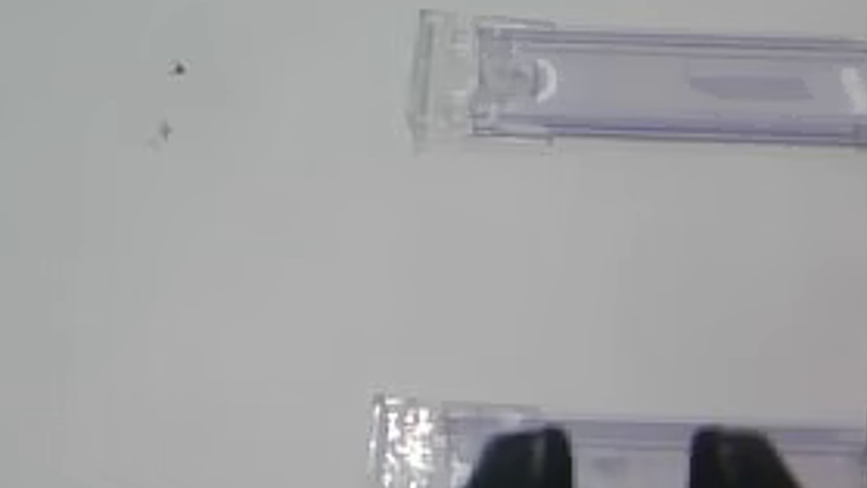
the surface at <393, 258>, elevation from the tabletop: 0.0 cm
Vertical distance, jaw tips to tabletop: 20.0 cm
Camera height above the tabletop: 31.5 cm
